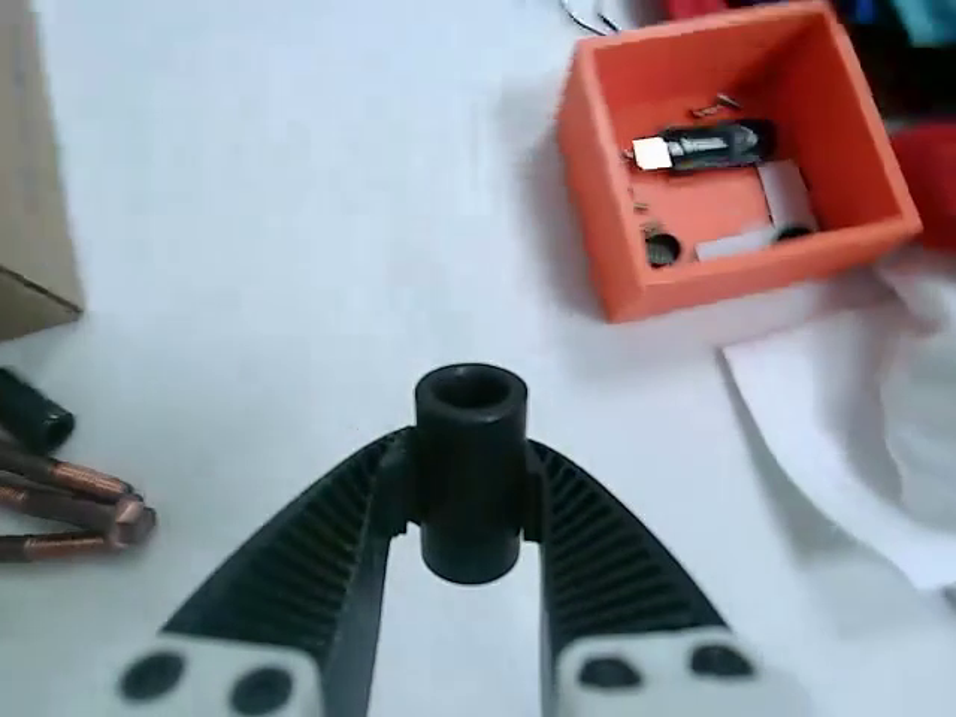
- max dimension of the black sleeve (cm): 4.3
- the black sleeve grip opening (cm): 2.3
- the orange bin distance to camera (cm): 23.0
